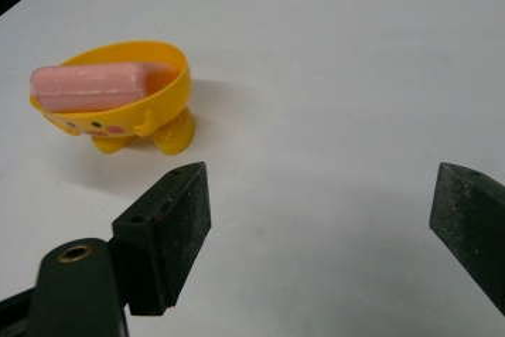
The width of the bar at pixel (95, 85) is 1.1 inches.
